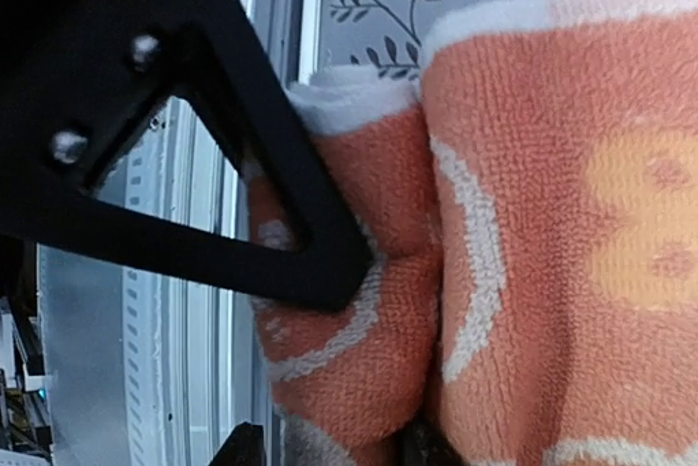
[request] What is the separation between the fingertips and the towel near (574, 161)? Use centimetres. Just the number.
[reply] 7.5
